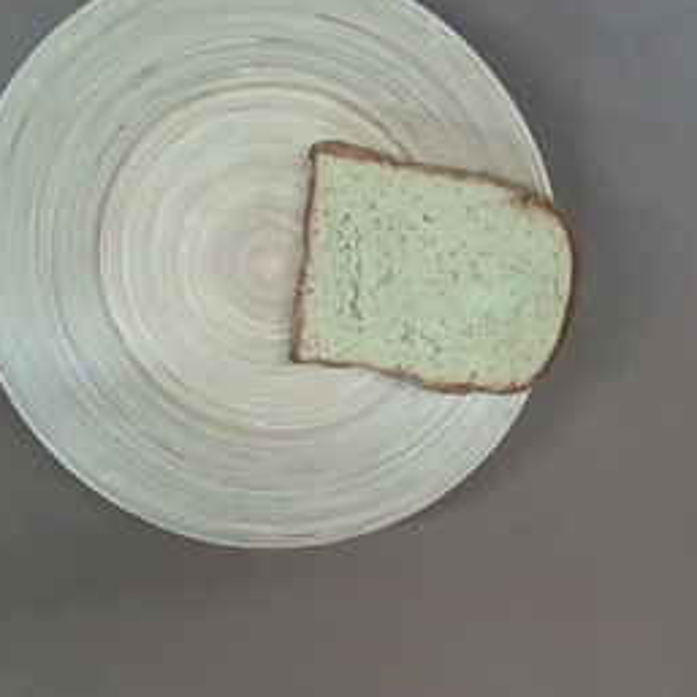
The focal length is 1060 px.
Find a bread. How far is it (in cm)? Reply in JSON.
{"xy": [440, 269], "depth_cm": 53.0}
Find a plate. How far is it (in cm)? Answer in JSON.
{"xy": [136, 188], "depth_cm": 54.7}
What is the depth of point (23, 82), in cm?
50.6
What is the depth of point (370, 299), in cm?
54.3
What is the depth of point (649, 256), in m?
0.58
